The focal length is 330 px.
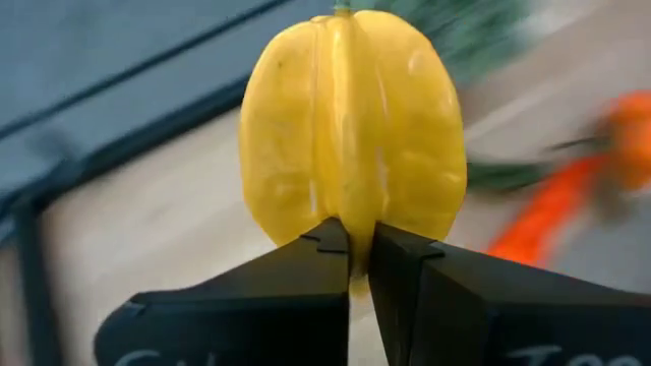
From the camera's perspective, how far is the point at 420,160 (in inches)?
4.08

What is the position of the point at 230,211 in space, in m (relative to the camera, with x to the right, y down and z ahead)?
(-0.083, 0.021, 0.279)

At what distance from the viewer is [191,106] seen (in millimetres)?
322

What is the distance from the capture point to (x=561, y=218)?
0.247m

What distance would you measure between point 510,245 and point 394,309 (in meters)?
0.191

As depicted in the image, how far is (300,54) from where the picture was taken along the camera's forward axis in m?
0.098

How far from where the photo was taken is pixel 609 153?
0.257 metres

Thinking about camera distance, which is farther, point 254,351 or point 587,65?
point 587,65

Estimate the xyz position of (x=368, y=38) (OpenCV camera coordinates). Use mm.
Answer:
(12, -44, 97)

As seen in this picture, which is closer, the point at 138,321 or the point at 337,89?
the point at 138,321

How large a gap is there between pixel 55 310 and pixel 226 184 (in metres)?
0.158

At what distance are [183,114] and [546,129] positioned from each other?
1.127 ft

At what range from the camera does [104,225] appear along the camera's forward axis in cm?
27.6

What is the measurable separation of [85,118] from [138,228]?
136mm

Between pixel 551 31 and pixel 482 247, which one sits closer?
pixel 482 247

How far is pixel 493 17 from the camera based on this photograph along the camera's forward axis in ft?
0.791

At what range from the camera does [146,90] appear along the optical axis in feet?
1.131
